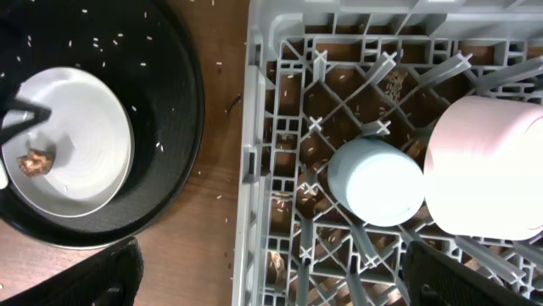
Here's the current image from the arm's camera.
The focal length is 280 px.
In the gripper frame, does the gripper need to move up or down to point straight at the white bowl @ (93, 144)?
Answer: Down
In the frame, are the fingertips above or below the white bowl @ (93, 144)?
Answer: Below
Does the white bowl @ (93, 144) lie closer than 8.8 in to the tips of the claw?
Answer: No
